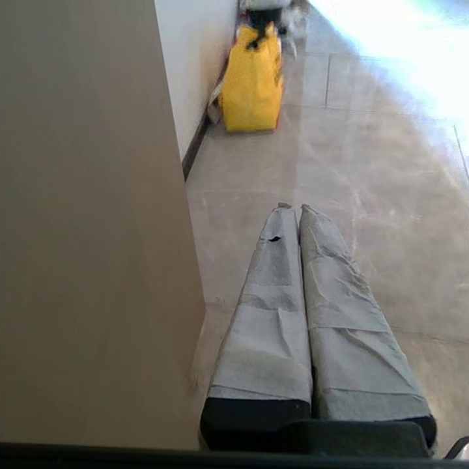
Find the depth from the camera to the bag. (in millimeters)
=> 1194
